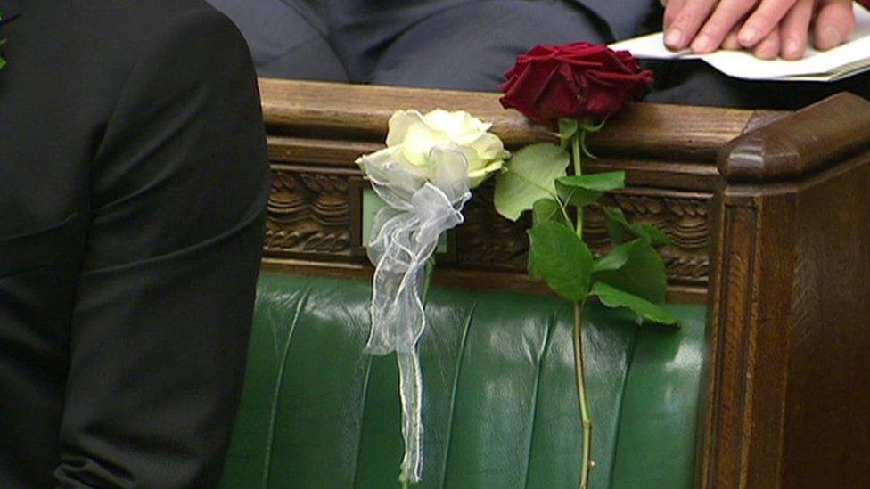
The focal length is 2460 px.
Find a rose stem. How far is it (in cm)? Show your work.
Position in the image: (579, 330)
Edges: (577, 130), (585, 488)
Apparent span = sqrt((585 - 577)^2 + (488 - 130)^2) = 358 px
Real span ≈ 24.9 cm
Distance from the camera = focal length * real span / apparent span = 2460 * 24.9 / 358 = 171.1 cm
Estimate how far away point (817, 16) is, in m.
1.782
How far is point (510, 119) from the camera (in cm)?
175.3
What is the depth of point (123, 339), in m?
1.529
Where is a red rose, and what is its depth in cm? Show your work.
Position in the image: (573, 82)
Edges: (502, 87), (652, 77)
Apparent span = sqrt((652 - 502)^2 + (87 - 77)^2) = 150 px
Real span ≈ 10.3 cm
Distance from the camera = focal length * real span / apparent span = 2460 * 10.3 / 150 = 168.9 cm
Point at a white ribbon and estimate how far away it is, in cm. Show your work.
Position in the image: (407, 268)
Edges: (402, 476), (434, 148)
Apparent span = sqrt((434 - 402)^2 + (476 - 148)^2) = 330 px
Real span ≈ 23.4 cm
Distance from the camera = focal length * real span / apparent span = 2460 * 23.4 / 330 = 174.4 cm
